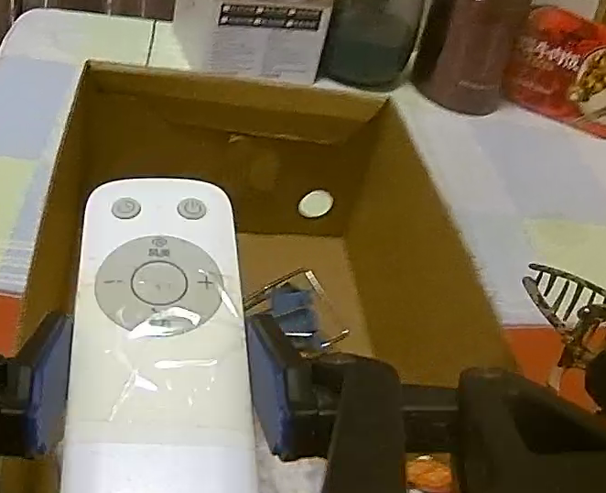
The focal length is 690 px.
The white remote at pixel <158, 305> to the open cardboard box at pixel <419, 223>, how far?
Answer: 27.8 cm.
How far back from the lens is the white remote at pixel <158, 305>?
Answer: 15.6 cm.
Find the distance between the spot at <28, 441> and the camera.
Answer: 10.2 cm.
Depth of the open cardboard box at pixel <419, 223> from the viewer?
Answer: 41.3 cm.
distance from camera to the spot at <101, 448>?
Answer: 13.1 cm.
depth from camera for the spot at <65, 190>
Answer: 36.9 cm.
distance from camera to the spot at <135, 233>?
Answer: 17.1 cm.
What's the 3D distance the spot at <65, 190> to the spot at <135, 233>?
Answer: 21.9 cm.
